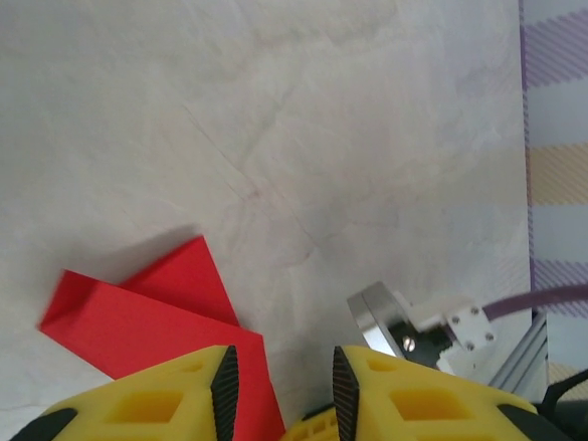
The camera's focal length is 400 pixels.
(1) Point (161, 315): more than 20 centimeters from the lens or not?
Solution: No.
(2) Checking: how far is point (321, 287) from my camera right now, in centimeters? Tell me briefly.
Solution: The range from the camera to point (321, 287) is 25.1 centimeters.
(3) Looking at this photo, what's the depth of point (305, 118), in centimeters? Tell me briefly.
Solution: In camera coordinates, point (305, 118) has a depth of 23.6 centimeters.
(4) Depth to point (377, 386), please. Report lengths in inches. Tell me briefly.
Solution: The range from the camera to point (377, 386) is 2.7 inches.
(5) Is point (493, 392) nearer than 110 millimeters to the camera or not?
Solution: Yes.
